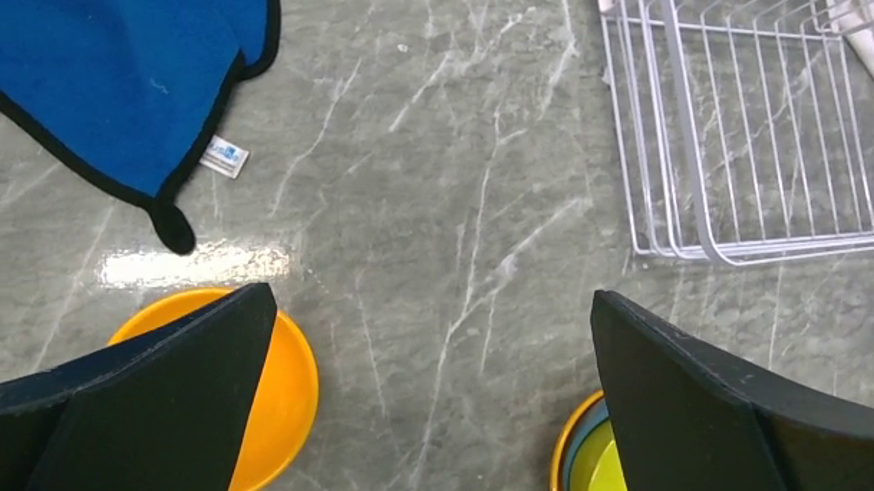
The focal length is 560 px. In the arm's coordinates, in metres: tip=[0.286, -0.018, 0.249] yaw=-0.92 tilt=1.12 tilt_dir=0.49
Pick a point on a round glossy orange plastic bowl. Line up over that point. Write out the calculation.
Round glossy orange plastic bowl: pixel (284, 408)
Where the gripper would land: (333, 333)
Gap right in the picture ~ -0.028 m
Gap up in the picture ~ -0.044 m
Picture right, in the arm's axes = (cos(yaw), sin(yaw)) = (cos(-0.92), sin(-0.92)) = (0.606, -0.796)
Picture up, in the arm's axes = (-sin(yaw), cos(yaw)) = (0.796, 0.606)
Move = gap right * picture right + gap up * picture up = -0.028 * (0.606, -0.796) + (-0.044) * (0.796, 0.606) = (-0.052, -0.004) m
Goal = tip + move = (0.286, -0.018) + (-0.052, -0.004) = (0.234, -0.022) m
Length of the move = sqrt((-0.052)**2 + (-0.004)**2) = 0.052 m
Lined up before moving (within 0.02 m)? 0.052 >= 0.02, so no
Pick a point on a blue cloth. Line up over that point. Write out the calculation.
Blue cloth: pixel (137, 0)
Where the gripper would land: (333, 333)
Gap right in the picture ~ -0.131 m
Gap up in the picture ~ 0.191 m
Picture right, in the arm's axes = (cos(yaw), sin(yaw)) = (cos(-0.92), sin(-0.92)) = (0.606, -0.796)
Picture up, in the arm's axes = (-sin(yaw), cos(yaw)) = (0.796, 0.606)
Move = gap right * picture right + gap up * picture up = -0.131 * (0.606, -0.796) + 0.191 * (0.796, 0.606) = (0.073, 0.220) m
Goal = tip + move = (0.286, -0.018) + (0.073, 0.220) = (0.359, 0.202) m
Length of the move = sqrt(0.073**2 + 0.220**2) = 0.232 m
Lined up before moving (within 0.02 m)? 0.232 >= 0.02, so no
